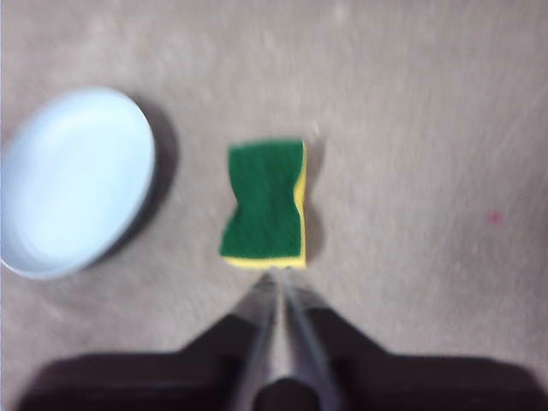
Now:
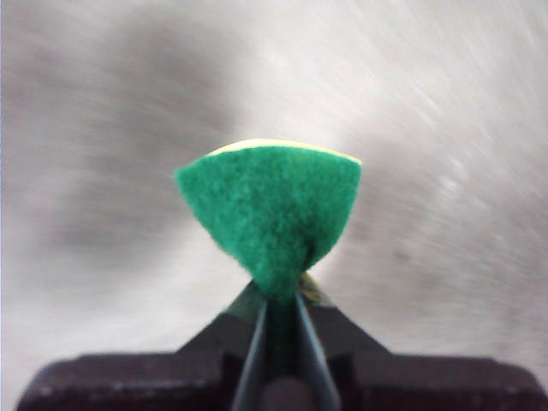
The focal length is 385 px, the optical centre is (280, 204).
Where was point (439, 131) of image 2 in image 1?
[301, 111]
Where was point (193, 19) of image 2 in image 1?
[149, 81]
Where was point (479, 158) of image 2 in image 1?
[324, 120]
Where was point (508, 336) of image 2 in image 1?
[352, 214]
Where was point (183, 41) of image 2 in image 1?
[145, 96]
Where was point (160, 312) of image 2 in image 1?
[155, 257]
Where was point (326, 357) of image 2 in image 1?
on the gripper
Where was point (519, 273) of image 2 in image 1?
[354, 178]
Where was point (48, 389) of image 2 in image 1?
on the gripper
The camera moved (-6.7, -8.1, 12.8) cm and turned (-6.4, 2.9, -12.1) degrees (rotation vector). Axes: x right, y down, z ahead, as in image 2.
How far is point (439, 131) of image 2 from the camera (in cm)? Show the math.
In image 1: (301, 111)
Lens distortion: small
Corrected for the turn = (301, 111) rotated by (6.4, -2.9, 12.1) degrees = (306, 69)
Shift in x = 306 - 439 = -133 px
Pixels from centre = 306 - 280 = 26 px
Depth = (focal length * move right - pixels from centre * move ahead) / shift = (385 * (-6.7) - 26 * 12.8) / (-133) = (-2579.5 - 332.8) / (-133) = -2912.3 / (-133) = 21.9 cm
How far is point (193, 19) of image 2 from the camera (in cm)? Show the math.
In image 1: (149, 81)
Lens distortion: small
Corrected for the turn = (149, 81) rotated by (6.4, -2.9, 12.1) degrees = (156, 0)
Shift in x = 156 - 193 = -37 px
Pixels from centre = 156 - 280 = -124 px
Depth = (focal length * move right - pixels from centre * move ahead) / shift = (385 * (-6.7) - (-124) * 12.8) / (-37) = (-2579.5 - (-1587.2)) / (-37) = -992.3 / (-37) = 26.8 cm
